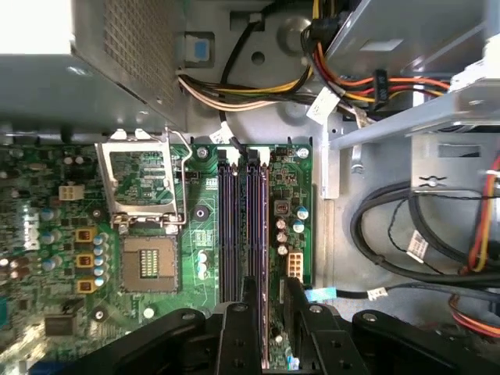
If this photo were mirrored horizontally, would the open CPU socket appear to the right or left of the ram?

Right.

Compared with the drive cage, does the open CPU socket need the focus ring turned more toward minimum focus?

No.

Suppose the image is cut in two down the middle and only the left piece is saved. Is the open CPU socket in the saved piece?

Yes.

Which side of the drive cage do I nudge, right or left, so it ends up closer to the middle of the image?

Right.

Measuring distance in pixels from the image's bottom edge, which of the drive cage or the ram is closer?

The ram.

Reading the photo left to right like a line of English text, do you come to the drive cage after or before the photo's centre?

After.

